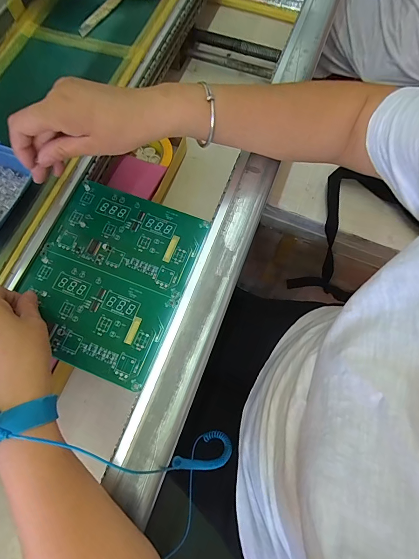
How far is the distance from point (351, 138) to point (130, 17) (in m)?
0.411

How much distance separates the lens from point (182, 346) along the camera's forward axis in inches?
12.73

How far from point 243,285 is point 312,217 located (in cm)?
51.1

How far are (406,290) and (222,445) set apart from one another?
30.5 cm

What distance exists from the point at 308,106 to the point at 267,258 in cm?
51.2

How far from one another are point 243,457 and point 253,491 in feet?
0.126

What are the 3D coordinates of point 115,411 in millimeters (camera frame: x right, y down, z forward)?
(-124, 172, 417)

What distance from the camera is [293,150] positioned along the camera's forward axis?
376 millimetres

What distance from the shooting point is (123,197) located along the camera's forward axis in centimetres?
39.2

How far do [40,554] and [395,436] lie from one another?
25.4cm

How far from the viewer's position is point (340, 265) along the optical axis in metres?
0.726

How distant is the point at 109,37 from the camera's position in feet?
1.590

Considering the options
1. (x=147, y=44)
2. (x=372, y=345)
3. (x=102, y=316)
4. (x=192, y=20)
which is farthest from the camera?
(x=192, y=20)

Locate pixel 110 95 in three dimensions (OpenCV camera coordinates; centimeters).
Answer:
(-9.0, -16.4, 28.5)

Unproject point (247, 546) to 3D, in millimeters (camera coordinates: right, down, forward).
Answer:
(43, 320, 395)

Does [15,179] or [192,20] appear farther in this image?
[192,20]

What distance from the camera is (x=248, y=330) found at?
0.596 m

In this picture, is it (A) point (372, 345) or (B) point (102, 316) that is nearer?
(A) point (372, 345)

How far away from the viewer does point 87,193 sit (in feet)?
1.289

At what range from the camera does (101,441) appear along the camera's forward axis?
39.9cm

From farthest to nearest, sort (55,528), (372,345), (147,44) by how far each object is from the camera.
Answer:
(147,44) > (372,345) > (55,528)

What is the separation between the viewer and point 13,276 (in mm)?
351

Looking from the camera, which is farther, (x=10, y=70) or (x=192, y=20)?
(x=192, y=20)
